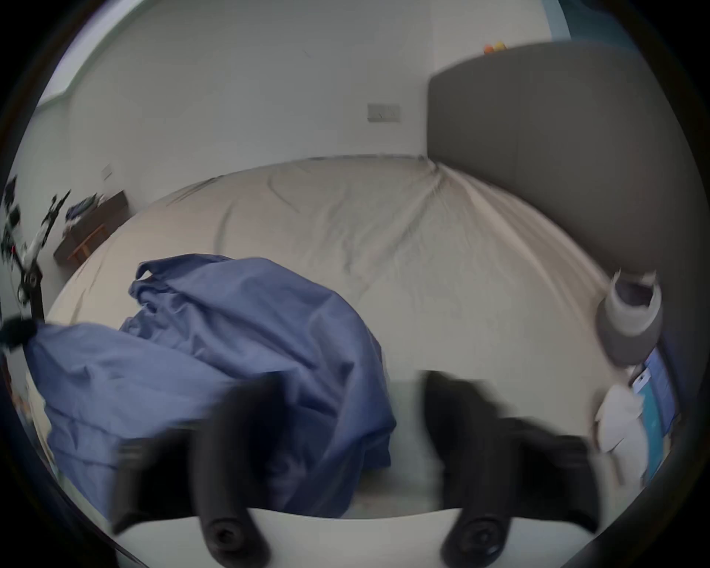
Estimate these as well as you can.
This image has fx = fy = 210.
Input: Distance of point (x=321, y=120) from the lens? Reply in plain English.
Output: Relative to the camera, point (x=321, y=120) sits at a depth of 34.0 inches.
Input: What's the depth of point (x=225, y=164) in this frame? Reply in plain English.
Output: Point (x=225, y=164) appears at a camera distance of 37.1 inches.
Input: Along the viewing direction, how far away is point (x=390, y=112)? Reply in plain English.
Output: The camera depth at point (x=390, y=112) is 33.3 inches.
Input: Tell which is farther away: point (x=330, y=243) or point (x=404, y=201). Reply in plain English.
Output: Of point (x=330, y=243) and point (x=404, y=201), the one sitting further away is point (x=404, y=201).
